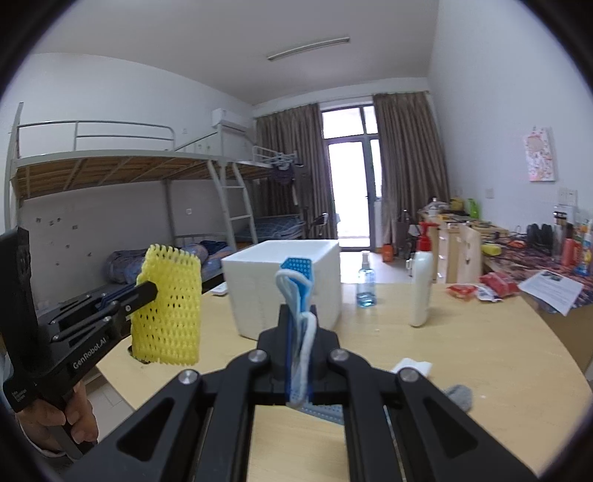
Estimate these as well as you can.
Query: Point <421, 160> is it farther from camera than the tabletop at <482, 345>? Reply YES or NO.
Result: YES.
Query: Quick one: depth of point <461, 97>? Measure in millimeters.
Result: 1525 millimeters.
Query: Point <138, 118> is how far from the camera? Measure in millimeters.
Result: 1847 millimeters.
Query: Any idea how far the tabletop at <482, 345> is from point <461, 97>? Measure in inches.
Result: 105.2 inches.
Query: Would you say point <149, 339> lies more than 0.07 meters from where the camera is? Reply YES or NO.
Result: YES.
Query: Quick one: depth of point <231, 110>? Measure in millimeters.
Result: 3385 millimeters.
